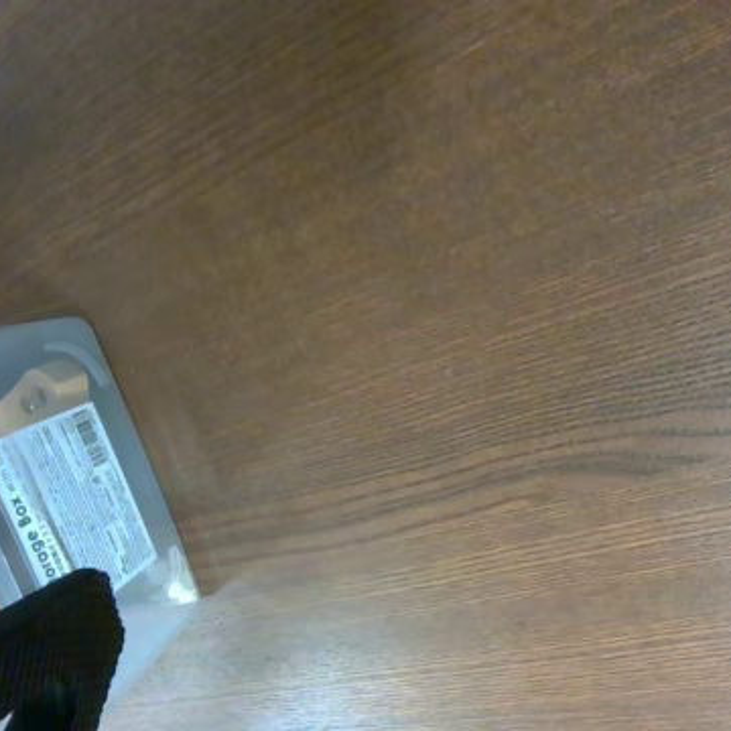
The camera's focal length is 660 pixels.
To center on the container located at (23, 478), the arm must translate left.
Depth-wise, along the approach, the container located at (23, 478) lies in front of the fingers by 144 mm.
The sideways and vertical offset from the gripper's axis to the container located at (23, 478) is 162 mm to the left and 78 mm down.
